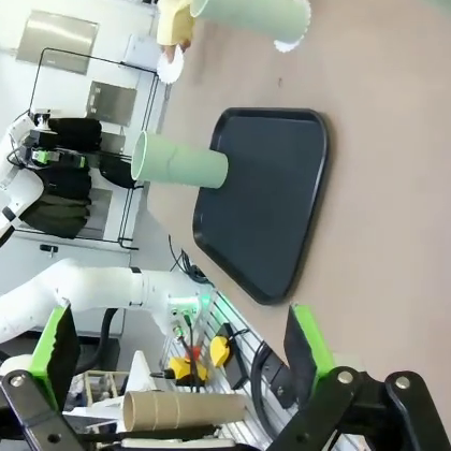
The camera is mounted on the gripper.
Grasp planning: width of the tall pale mint-green plastic tumbler at (x=161, y=160)? Report lengths in meters. That'd be about 0.066 metres.
Tell me the actual length of the tall pale mint-green plastic tumbler at (x=161, y=160). Report lengths in meters. About 0.168 metres, I think.
